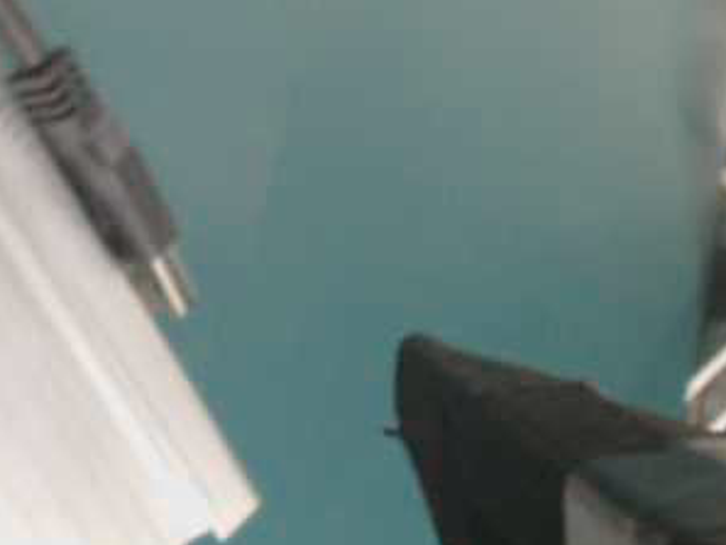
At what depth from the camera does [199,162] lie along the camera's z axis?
0.292 meters

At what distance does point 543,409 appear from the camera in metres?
0.132

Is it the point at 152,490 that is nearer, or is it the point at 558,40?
the point at 152,490

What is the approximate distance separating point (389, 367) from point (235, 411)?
1.60 inches

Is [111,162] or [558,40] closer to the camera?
[111,162]

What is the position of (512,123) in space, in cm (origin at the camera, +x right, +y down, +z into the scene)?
(3.3, -3.3, 35.1)

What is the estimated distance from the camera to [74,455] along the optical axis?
23.6cm

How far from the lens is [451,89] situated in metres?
0.339

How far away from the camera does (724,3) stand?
0.409 meters

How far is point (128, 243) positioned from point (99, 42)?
0.169 ft

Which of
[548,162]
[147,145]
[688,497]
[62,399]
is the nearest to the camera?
[688,497]

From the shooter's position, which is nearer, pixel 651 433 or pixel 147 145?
pixel 651 433

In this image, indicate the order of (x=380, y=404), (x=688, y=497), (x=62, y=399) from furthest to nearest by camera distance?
(x=380, y=404), (x=62, y=399), (x=688, y=497)

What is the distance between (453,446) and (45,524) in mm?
101

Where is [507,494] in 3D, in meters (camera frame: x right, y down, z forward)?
(0.012, 0.019, 0.132)

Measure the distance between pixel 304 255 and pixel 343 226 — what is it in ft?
0.040

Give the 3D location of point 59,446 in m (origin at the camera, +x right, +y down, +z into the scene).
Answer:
(-0.046, 0.027, 0.235)

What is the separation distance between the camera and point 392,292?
322mm

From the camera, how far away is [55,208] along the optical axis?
0.239m

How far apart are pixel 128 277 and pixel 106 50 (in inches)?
2.03

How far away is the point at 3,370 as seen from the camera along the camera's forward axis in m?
0.230

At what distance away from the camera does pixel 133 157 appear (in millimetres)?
244

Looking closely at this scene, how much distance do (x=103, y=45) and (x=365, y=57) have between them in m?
0.064
